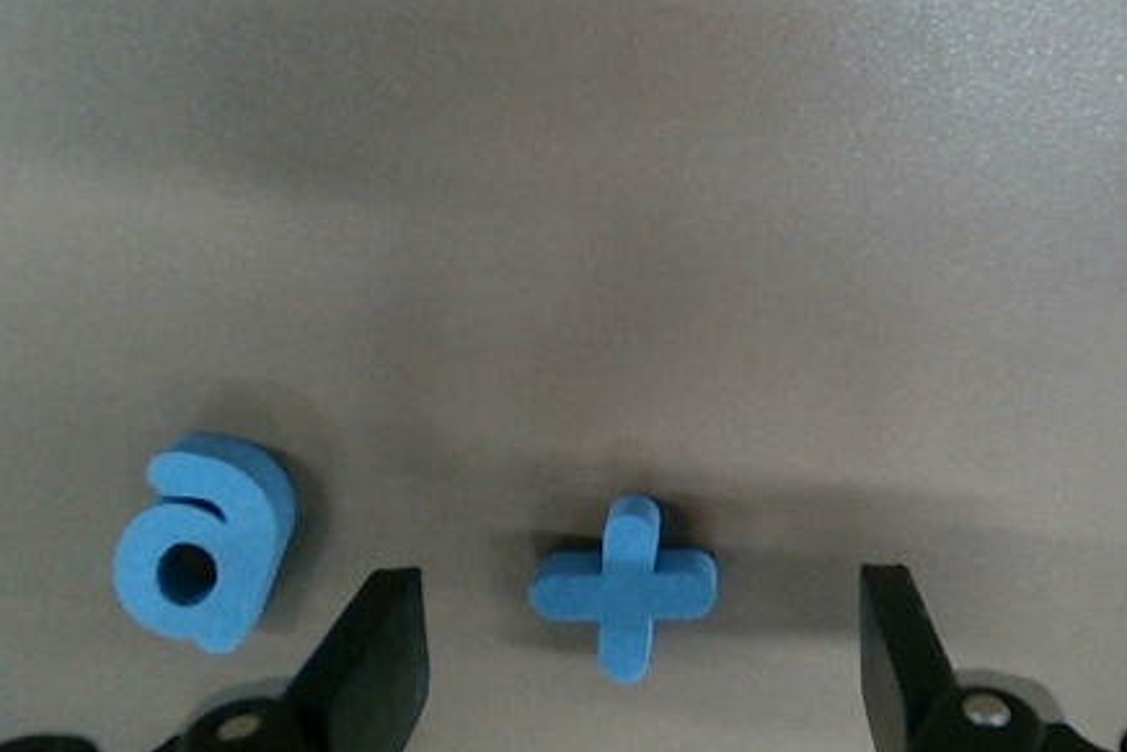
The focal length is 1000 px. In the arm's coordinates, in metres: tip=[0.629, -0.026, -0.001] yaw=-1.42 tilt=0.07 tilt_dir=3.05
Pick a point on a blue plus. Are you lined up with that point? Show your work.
Blue plus: at (629, 587)
Spot straight below the gripper: (640, 608)
Offset right in the picture ≈ -0.001 m
Offset up in the picture ≈ 0.005 m
Picture right, in the arm's axes = (cos(yaw), sin(yaw)) = (cos(-1.42), sin(-1.42)) = (0.150, -0.989)
Picture up, in the arm's axes = (-sin(yaw), cos(yaw)) = (0.989, 0.150)
Move = offset right × picture right + offset up × picture up = -0.001 × (0.150, -0.989) + 0.005 × (0.989, 0.150) = (0.005, 0.002) m
Target = tip + move = (0.629, -0.026) + (0.005, 0.002) = (0.634, -0.024) m
Distance to move = √(0.005² + 0.002²) = 0.005 m
Lined up (within 0.02 m)? 0.005 < 0.02, so yes
